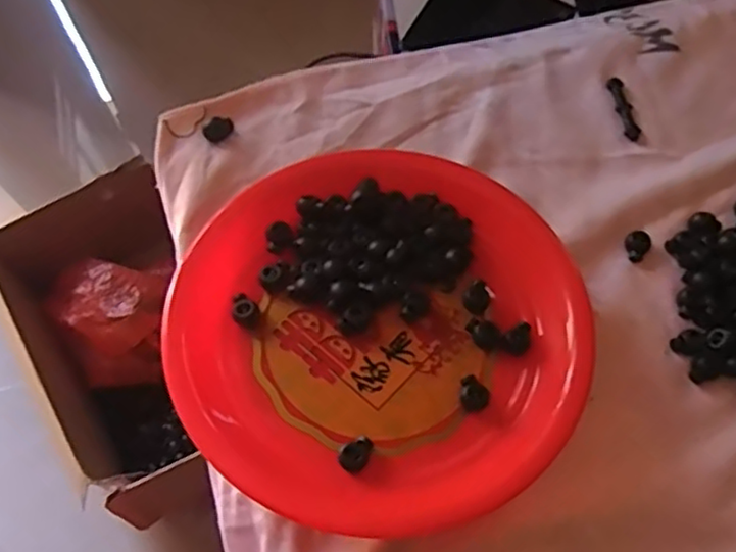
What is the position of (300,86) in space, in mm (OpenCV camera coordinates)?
(-50, -141, 520)

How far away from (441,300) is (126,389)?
57.0cm

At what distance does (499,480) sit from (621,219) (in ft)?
0.74

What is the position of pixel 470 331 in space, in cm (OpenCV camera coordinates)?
(6.6, 3.7, 42.7)

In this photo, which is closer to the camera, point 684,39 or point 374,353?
point 374,353

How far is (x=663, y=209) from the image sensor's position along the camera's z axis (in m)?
0.49

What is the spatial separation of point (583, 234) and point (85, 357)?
64.4cm

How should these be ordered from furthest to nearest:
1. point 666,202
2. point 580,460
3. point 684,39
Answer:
point 684,39
point 666,202
point 580,460

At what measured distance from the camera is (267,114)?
51.1 centimetres

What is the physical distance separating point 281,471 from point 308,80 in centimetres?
29.7

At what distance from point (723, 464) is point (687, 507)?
3.9 centimetres

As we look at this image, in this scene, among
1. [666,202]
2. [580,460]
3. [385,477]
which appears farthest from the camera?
[666,202]

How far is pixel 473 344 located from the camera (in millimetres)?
427

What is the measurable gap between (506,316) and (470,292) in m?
0.03

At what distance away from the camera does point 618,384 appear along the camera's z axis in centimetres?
43.9

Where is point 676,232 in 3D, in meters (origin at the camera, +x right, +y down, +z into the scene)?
(0.224, -0.030, 0.482)

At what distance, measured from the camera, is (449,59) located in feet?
1.81

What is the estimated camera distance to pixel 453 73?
1.770 feet

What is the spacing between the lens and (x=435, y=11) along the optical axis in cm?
74.8

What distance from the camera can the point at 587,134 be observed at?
0.52 metres

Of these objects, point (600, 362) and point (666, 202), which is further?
point (666, 202)

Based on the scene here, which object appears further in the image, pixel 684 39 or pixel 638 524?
pixel 684 39

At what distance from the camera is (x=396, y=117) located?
51.9cm
